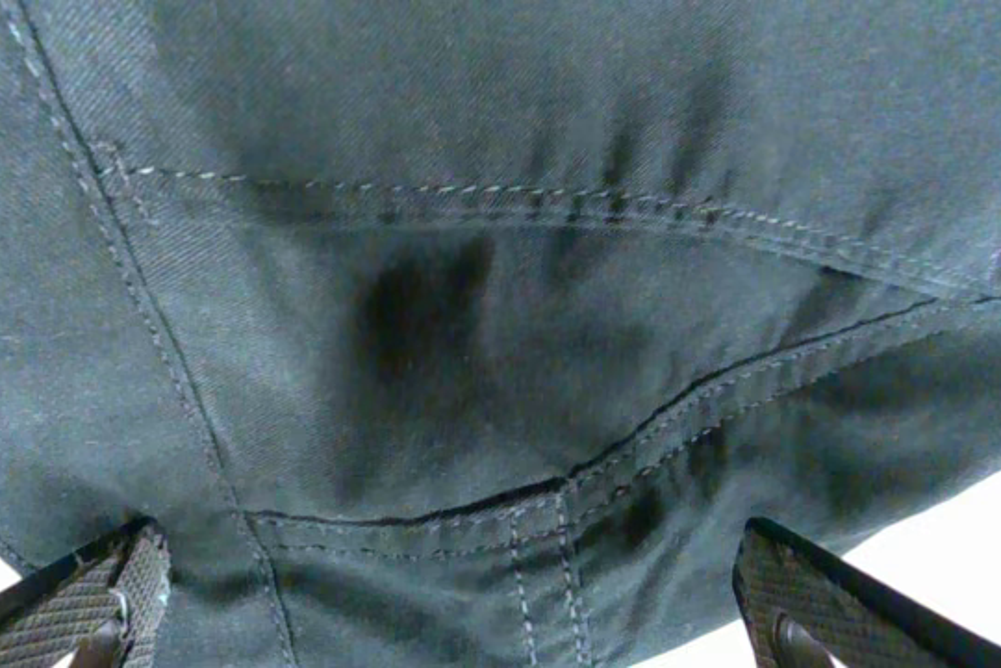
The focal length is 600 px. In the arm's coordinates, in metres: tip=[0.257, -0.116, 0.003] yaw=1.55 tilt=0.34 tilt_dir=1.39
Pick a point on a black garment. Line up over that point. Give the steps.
Black garment: pixel (451, 295)
Going straight down, the gripper lands at: (421, 485)
Error right in the image ~ 0.006 m
Error up in the image ~ 0.034 m
Image right, in the arm's axes = (cos(yaw), sin(yaw)) = (cos(1.55), sin(1.55)) = (0.021, 1.000)
Image up, in the arm's axes = (-sin(yaw), cos(yaw)) = (-1.000, 0.021)
Move = error right * image right + error up * image up = 0.006 * (0.021, 1.000) + 0.034 * (-1.000, 0.021) = (-0.034, 0.007) m
Goal = tip + move = (0.257, -0.116) + (-0.034, 0.007) = (0.223, -0.109) m
Distance to move = sqrt((-0.034)**2 + 0.007**2) = 0.035 m
Lined up before moving (within 0.02 m)? 0.035 >= 0.02, so no
